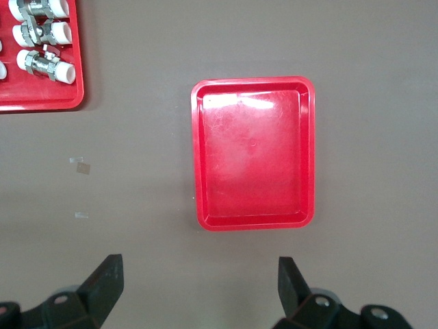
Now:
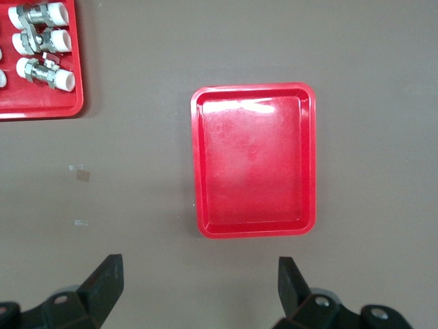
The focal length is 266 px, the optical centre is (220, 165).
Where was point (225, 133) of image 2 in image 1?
[225, 127]
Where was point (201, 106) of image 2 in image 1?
[201, 99]
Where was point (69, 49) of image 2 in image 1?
[69, 41]
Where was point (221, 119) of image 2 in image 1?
[221, 112]
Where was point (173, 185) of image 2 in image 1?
[173, 178]
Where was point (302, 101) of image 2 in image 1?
[301, 94]
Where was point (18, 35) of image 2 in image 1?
[19, 26]
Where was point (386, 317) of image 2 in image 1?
on the gripper
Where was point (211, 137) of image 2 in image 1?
[211, 130]
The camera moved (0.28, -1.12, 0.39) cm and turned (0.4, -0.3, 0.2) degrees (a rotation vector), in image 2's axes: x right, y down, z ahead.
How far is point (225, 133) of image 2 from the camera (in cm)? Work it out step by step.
Same point in image 1: (225, 127)
Lens distortion: small
Without the rotation = (225, 127) rotated by (-0.4, 0.3, -0.2) degrees = (226, 129)
Parallax in y = 129 − 133 = -4 px, too small to triangulate
Depth by eye ≈ 59.4 cm
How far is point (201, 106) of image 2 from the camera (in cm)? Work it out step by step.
Same point in image 1: (201, 99)
Lens distortion: small
Without the rotation = (201, 99) rotated by (-0.4, 0.3, -0.2) degrees = (202, 101)
Parallax in y = 101 − 106 = -5 px, too small to triangulate
Depth by eye ≈ 57.9 cm
